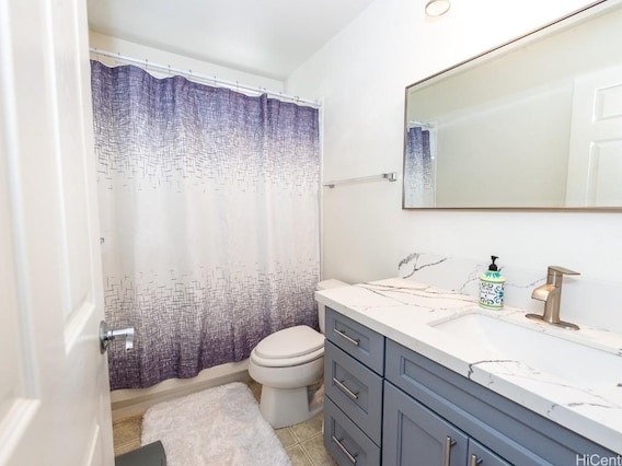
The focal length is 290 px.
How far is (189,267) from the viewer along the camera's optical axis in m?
1.78

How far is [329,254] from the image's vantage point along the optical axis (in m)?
2.13

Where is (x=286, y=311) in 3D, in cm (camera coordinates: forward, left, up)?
(209, 18, -57)

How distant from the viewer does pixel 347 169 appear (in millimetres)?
1894

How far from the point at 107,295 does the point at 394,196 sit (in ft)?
5.44

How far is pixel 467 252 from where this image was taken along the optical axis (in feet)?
4.06

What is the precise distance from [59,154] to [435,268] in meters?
1.36

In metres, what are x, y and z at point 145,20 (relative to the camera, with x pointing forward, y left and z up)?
(1.74, 1.00, 1.28)

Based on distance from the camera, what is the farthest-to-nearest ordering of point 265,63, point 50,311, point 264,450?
point 265,63
point 264,450
point 50,311

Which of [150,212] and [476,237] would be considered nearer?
[476,237]

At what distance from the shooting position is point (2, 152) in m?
0.28

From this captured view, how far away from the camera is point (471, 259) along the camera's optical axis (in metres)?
1.21

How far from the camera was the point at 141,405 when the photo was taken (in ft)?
5.78

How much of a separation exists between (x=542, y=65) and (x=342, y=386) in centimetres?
141

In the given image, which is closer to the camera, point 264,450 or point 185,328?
point 264,450

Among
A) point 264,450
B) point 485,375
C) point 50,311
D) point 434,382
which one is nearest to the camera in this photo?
point 50,311

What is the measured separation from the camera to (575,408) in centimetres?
54

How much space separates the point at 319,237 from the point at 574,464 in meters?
1.76

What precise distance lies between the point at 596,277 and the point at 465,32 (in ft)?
3.49

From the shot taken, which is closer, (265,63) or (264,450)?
(264,450)

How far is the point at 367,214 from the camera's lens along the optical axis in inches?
69.0

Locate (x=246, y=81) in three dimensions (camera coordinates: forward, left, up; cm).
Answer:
(236, 52, 125)

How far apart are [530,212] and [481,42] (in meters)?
0.72
